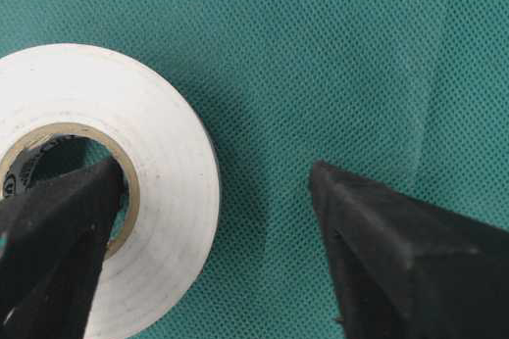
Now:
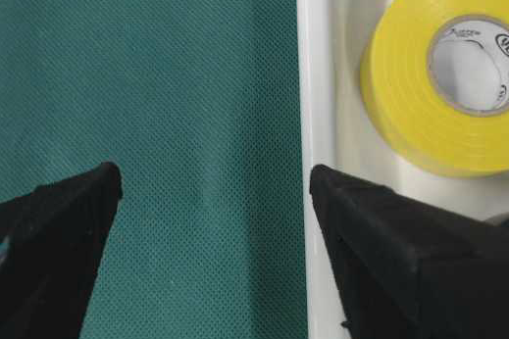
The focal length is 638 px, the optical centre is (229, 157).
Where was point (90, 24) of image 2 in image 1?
out of view
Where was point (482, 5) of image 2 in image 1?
out of view
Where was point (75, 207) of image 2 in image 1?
on the gripper
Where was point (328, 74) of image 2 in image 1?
out of view
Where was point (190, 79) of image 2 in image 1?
out of view
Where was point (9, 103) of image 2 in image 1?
out of view
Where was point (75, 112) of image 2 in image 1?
out of view
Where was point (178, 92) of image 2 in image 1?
out of view
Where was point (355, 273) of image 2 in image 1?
on the gripper
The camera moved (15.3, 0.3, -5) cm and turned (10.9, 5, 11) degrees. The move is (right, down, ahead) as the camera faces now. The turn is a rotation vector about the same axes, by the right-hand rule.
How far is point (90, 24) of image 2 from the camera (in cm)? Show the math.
Match in image 1: out of view, so can't triangulate
Depth ≈ 23.6 cm
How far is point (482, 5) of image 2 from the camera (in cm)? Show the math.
Match in image 1: out of view, so can't triangulate
Depth ≈ 22.2 cm
